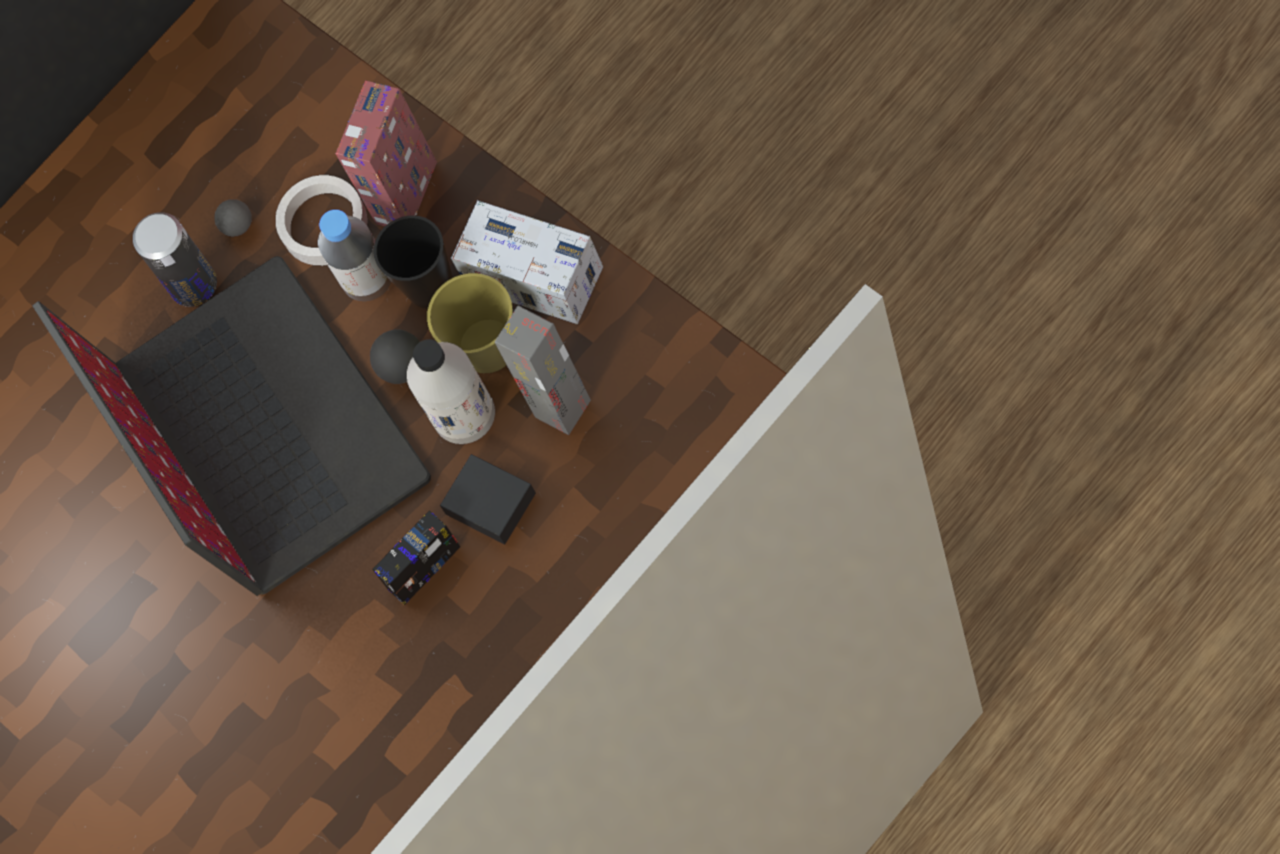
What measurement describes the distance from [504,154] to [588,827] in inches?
62.49

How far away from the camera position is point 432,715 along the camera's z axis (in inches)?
126.05

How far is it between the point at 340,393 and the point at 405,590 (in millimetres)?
240

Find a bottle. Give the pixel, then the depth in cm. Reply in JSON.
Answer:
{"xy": [351, 255], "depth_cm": 328.8}

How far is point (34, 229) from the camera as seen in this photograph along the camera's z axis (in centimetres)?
348.1

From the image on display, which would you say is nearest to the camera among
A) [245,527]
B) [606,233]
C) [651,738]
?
[651,738]

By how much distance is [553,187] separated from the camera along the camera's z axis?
14.526ft

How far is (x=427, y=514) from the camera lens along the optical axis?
10.522 ft

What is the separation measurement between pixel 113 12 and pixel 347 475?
24.73 inches

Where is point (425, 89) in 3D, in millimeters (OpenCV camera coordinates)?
(-304, -479, 4518)

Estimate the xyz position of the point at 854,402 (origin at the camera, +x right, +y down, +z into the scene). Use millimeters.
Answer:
(198, -23, 2942)

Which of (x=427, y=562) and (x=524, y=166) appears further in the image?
(x=524, y=166)

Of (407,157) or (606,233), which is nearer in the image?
(407,157)

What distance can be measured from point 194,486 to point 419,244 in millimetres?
345

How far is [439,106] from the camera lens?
450.4 centimetres

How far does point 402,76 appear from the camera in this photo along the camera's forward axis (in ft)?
14.868

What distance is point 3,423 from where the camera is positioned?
3.401 meters

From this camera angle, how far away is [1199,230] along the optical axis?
4.244 metres

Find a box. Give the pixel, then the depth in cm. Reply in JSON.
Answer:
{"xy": [488, 499], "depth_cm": 324.4}
